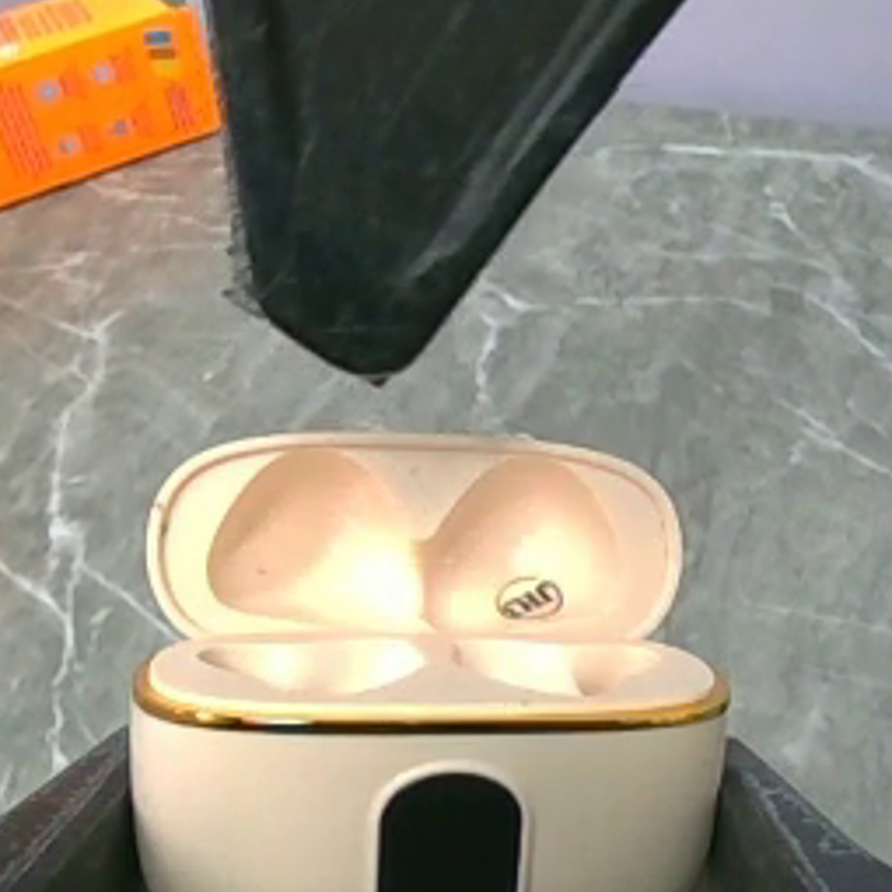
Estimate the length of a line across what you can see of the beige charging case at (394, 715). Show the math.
Real size ~ 5.1 cm
Edges: (134, 715), (722, 715)
Apparent size = 722 - 134 = 588 px
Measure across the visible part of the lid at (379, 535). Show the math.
Real size ~ 5.3 cm
Edges: (152, 533), (680, 539)
Apparent size = sqrt((680 - 152)**2 + (539 - 533)**2) = 528 px
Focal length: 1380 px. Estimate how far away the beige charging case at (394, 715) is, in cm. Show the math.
Distance = focal length * real size / apparent size = 1380 * 5.1 / 588 = 12.0 cm
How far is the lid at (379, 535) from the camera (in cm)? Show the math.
Distance = focal length * real size / apparent size = 1380 * 5.3 / 528 = 13.9 cm
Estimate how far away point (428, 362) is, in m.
0.587
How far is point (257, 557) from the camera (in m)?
0.137
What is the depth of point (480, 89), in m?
0.100
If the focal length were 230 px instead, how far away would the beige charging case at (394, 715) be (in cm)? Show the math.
Distance = focal length * real size / apparent size = 230 * 5.1 / 588 = 2.0 cm
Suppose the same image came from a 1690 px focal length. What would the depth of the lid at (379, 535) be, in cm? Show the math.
Distance = focal length * real size / apparent size = 1690 * 5.3 / 528 = 17.0 cm
